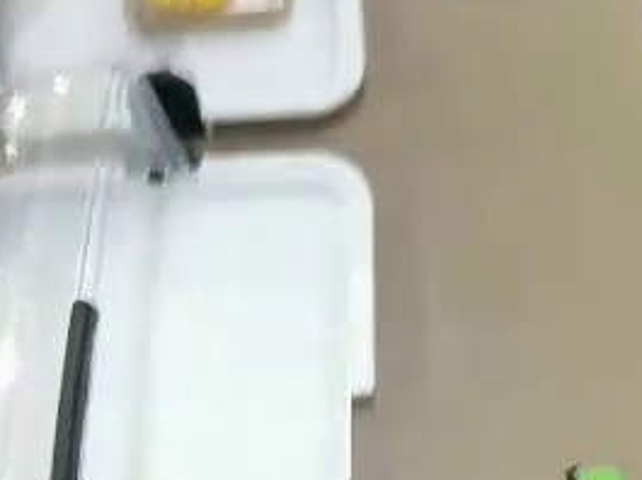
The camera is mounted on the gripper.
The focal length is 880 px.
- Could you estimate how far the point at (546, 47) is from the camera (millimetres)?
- 705 millimetres
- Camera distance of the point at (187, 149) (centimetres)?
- 63.3 centimetres
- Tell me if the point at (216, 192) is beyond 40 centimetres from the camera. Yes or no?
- Yes
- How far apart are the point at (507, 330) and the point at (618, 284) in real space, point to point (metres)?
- 0.092 metres
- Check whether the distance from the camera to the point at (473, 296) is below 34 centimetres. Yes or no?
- No
